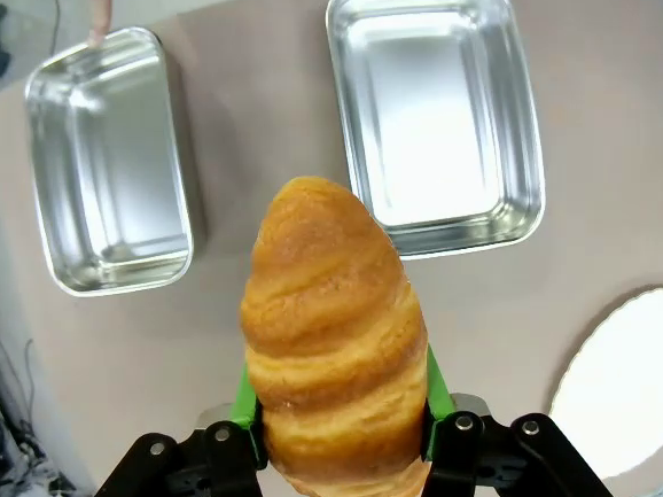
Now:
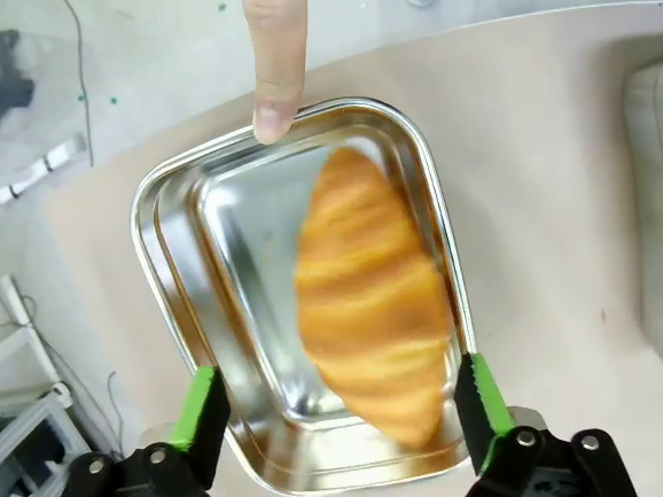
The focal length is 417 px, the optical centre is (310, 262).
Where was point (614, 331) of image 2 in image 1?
hidden
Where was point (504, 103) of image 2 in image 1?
[250, 43]
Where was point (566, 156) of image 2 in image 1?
[292, 76]
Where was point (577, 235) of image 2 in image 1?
[300, 131]
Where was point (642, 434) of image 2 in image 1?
hidden
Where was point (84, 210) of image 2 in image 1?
[10, 106]
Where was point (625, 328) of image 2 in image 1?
hidden
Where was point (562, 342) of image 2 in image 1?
hidden
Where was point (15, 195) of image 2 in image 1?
out of view
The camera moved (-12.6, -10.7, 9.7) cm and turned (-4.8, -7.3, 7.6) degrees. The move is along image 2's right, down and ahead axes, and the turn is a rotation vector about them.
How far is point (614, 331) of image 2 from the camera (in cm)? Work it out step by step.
In image 1: hidden, so can't triangulate
Depth by eye ≈ 20.2 cm
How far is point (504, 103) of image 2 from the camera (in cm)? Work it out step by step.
In image 1: (250, 43)
Lens distortion: too large to triangulate
Depth by eye ≈ 17.6 cm
